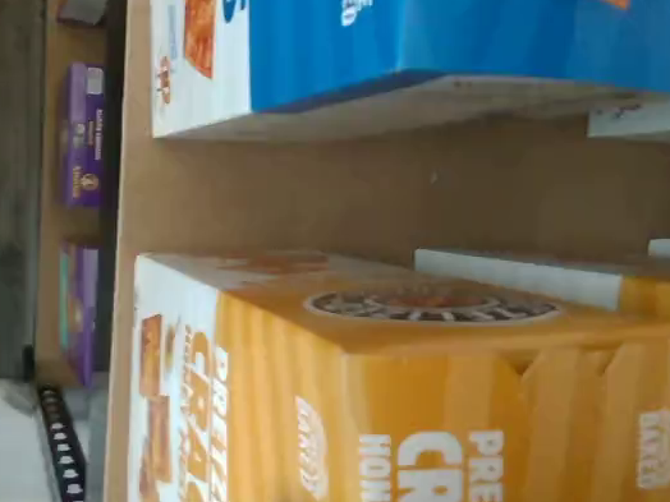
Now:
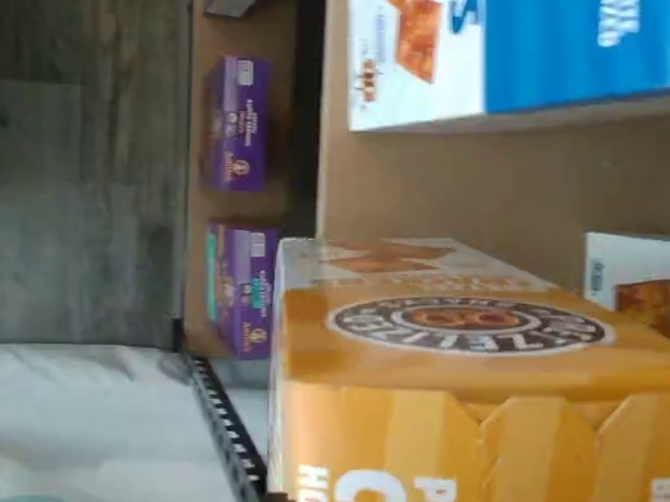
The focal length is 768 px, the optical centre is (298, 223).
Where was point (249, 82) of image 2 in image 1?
[99, 91]
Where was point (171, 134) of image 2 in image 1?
[24, 147]
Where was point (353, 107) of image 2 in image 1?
[155, 111]
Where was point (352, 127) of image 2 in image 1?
[154, 133]
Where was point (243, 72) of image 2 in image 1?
[92, 80]
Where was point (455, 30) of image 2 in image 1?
[228, 17]
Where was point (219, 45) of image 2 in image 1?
[74, 53]
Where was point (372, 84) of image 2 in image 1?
[168, 84]
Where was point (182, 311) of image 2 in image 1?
[33, 337]
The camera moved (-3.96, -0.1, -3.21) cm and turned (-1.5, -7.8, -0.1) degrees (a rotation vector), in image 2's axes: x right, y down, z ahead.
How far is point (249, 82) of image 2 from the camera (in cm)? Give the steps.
In image 1: (99, 91)
Lens distortion: small
Without the rotation = (99, 91) rotated by (1.5, 7.8, 0.1) degrees = (207, 74)
Shift in x = 207 − 249 = -42 px
Pixels from centre = 207 − 298 = -91 px
Depth = (focal length × move right − pixels from centre × move ahead) / shift = (768 × (-3.96) − (-91) × (-3.21)) / (-42) = (-3041.28 − 292.11) / (-42) = -3333.39 / (-42) = 79.4 cm
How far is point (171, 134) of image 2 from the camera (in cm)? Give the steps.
In image 1: (24, 147)
Lens distortion: small
Without the rotation = (24, 147) rotated by (1.5, 7.8, 0.1) degrees = (137, 129)
Shift in x = 137 − 171 = -34 px
Pixels from centre = 137 − 298 = -161 px
Depth = (focal length × move right − pixels from centre × move ahead) / shift = (768 × (-3.96) − (-161) × (-3.21)) / (-34) = (-3041.28 − 516.81) / (-34) = -3558.09 / (-34) = 104.6 cm
